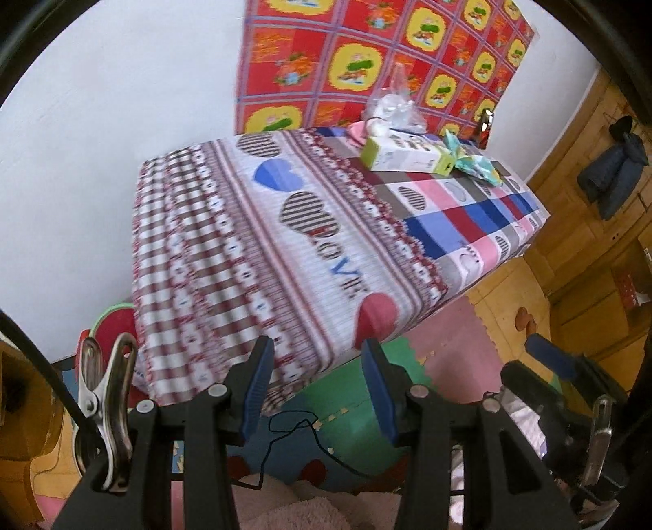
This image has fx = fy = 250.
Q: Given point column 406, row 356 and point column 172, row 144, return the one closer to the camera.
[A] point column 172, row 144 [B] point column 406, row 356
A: A
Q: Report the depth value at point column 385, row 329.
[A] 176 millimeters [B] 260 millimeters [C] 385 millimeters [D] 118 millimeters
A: B
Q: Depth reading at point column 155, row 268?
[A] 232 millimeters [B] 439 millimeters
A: A
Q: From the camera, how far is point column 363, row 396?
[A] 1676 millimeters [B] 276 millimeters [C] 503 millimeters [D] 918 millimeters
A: D
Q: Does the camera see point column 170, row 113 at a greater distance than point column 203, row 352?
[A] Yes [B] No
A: A
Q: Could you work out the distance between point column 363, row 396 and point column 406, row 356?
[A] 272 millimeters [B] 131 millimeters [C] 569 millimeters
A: A
